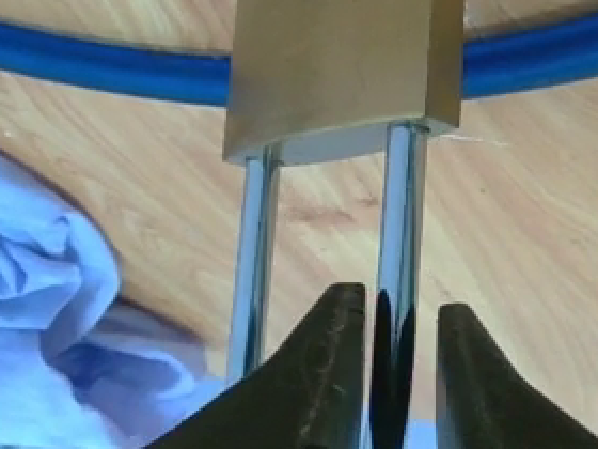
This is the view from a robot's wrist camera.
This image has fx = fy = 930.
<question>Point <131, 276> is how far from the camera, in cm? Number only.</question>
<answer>49.2</answer>
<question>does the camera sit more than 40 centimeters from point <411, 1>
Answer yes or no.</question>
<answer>No.</answer>
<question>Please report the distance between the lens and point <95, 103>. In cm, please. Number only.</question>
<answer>30.1</answer>
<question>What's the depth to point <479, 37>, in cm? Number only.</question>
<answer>19.9</answer>
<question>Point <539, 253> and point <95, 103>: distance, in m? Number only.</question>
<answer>0.152</answer>
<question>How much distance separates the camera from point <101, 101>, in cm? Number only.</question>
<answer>29.7</answer>
